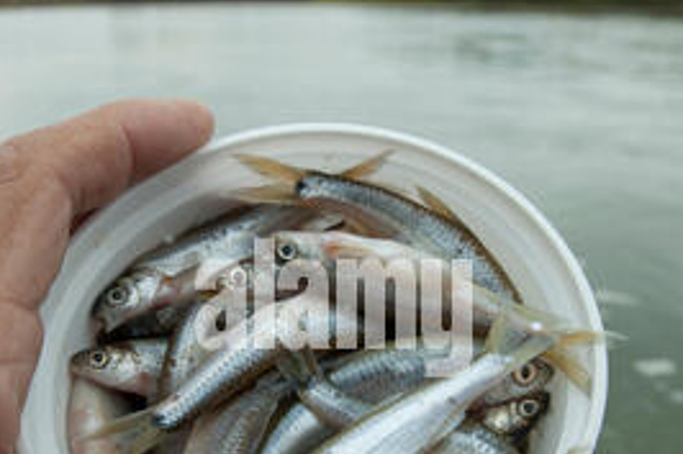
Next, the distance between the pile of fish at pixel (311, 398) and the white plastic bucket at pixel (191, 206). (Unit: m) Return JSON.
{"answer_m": 0.053}
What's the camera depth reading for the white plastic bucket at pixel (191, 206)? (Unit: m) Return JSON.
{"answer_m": 0.240}
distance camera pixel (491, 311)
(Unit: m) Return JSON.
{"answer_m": 0.221}
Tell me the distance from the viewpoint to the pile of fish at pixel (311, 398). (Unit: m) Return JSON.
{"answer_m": 0.219}
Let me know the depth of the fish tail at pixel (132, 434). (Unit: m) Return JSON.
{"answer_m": 0.218}
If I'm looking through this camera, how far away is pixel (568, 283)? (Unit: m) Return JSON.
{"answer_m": 0.218}
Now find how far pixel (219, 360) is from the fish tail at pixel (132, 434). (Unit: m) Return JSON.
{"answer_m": 0.023}
